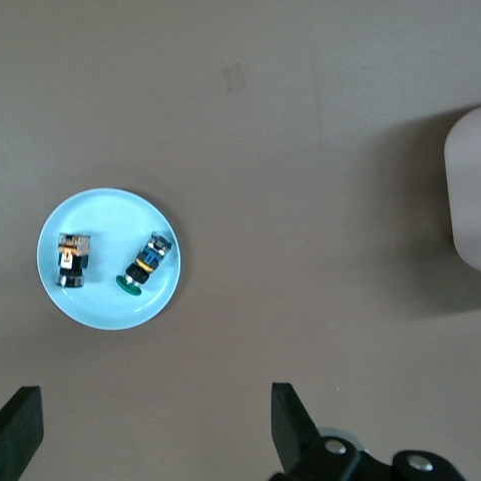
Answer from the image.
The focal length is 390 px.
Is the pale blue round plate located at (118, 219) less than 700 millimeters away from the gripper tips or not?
Yes

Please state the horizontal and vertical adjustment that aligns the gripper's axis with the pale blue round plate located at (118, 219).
Left 74 millimeters; up 64 millimeters

